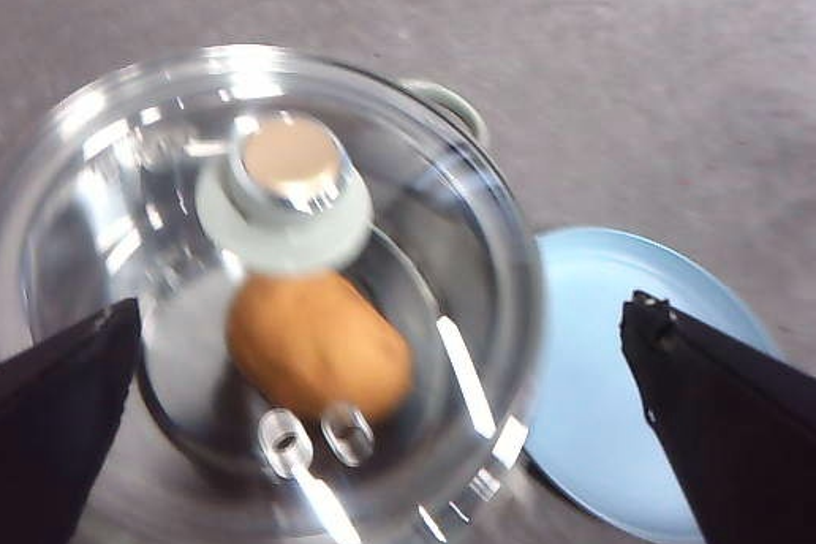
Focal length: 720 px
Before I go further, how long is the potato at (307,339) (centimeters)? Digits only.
9.1
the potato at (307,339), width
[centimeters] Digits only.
6.4
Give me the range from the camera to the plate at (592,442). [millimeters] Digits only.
427
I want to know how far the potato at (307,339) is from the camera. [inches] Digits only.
12.9
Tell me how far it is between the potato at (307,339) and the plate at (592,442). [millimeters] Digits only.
205
